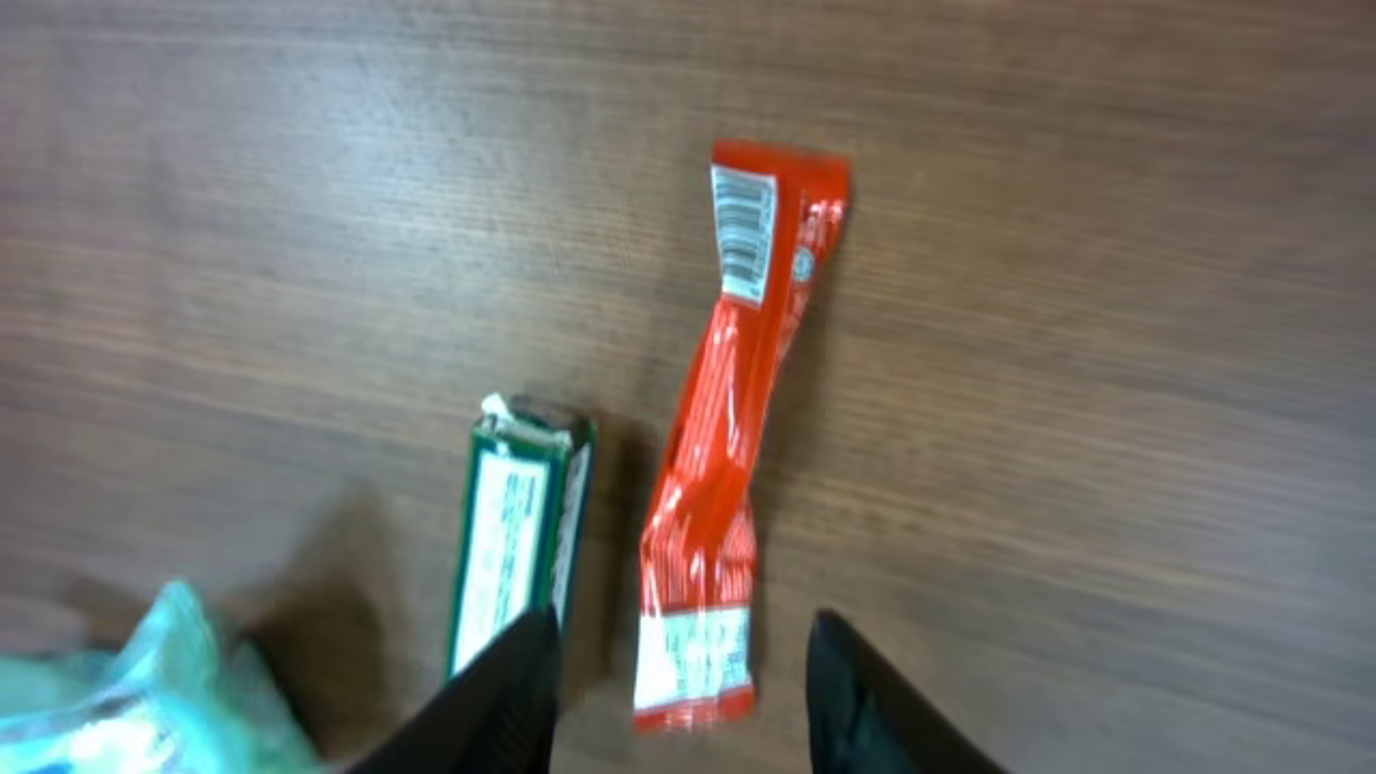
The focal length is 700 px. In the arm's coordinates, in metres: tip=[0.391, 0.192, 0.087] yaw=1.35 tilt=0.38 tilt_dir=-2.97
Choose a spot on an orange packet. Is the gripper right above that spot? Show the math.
Orange packet: pixel (781, 190)
Where the gripper would land: (729, 505)
Gap right in the image ≈ 0.012 m
Gap up in the image ≈ 0.075 m
Image right, in the arm's axes = (cos(yaw), sin(yaw)) = (cos(1.35), sin(1.35)) = (0.219, 0.976)
Image up, in the arm's axes = (-sin(yaw), cos(yaw)) = (-0.976, 0.219)
Move = gap right · image right + gap up · image up = 0.012 · (0.219, 0.976) + 0.075 · (-0.976, 0.219) = (-0.071, 0.028) m
New position = tip + move = (0.391, 0.192) + (-0.071, 0.028) = (0.320, 0.220) m
Length of the move = √((-0.071)² + 0.028²) = 0.076 m
Lined up (within 0.02 m)? 0.076 ≥ 0.02, so no
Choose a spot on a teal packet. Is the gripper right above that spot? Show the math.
Teal packet: pixel (168, 706)
Where the gripper would land: (729, 505)
Gap right in the image ≈ -0.139 m
Gap up in the image ≈ -0.054 m
Image right, in the arm's axes = (cos(yaw), sin(yaw)) = (cos(1.35), sin(1.35)) = (0.219, 0.976)
Image up, in the arm's axes = (-sin(yaw), cos(yaw)) = (-0.976, 0.219)
Move = gap right · image right + gap up · image up = -0.139 · (0.219, 0.976) + (-0.054) · (-0.976, 0.219) = (0.022, -0.147) m
New position = tip + move = (0.391, 0.192) + (0.022, -0.147) = (0.413, 0.045) m
Length of the move = √(0.022² + (-0.147)²) = 0.149 m
Lined up (within 0.02 m)? 0.149 ≥ 0.02, so no
